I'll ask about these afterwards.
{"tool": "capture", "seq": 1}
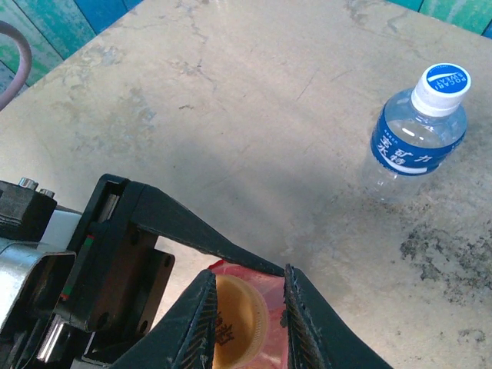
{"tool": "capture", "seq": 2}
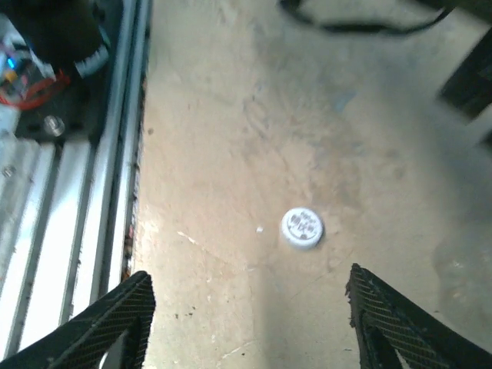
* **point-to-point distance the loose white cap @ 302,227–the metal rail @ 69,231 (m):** 0.172
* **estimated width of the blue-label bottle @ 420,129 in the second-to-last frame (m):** 0.061
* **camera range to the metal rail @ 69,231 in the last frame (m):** 0.222
